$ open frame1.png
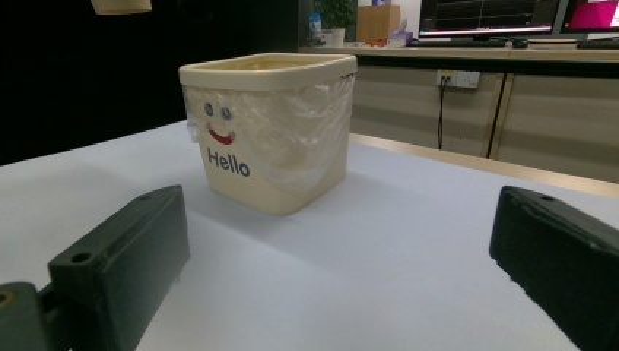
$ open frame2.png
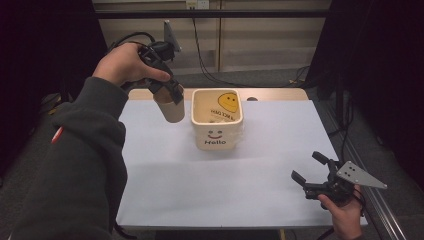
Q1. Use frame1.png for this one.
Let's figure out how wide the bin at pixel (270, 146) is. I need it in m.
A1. Something like 0.181 m.

